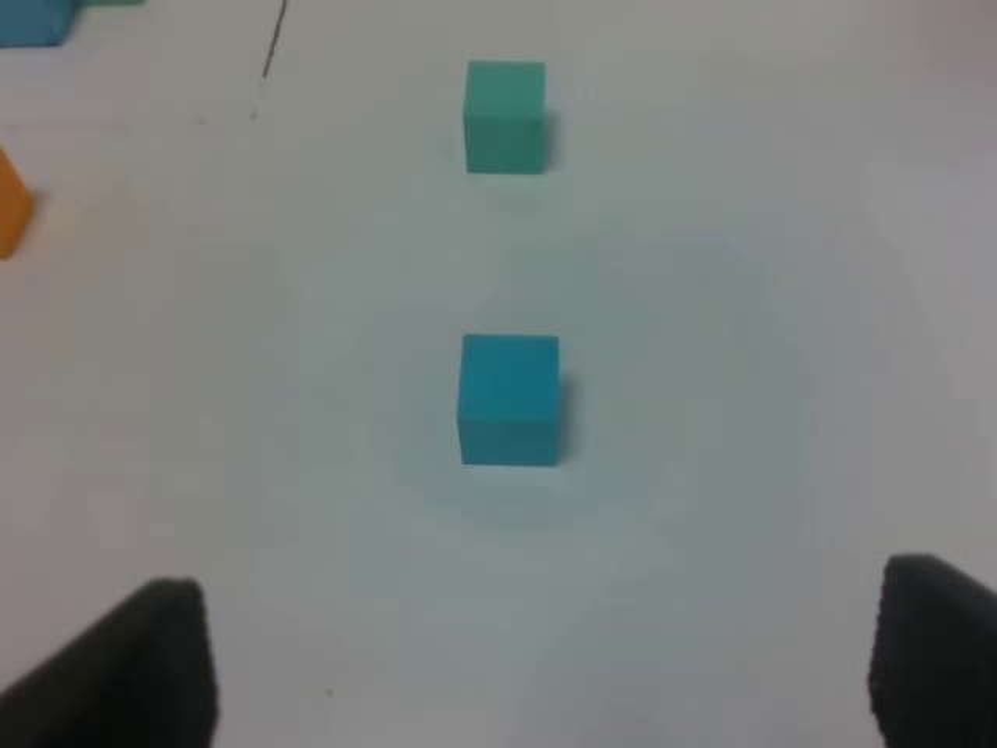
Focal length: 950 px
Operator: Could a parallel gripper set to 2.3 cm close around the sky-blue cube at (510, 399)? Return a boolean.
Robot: False
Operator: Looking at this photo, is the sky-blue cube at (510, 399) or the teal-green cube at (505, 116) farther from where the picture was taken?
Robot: The teal-green cube
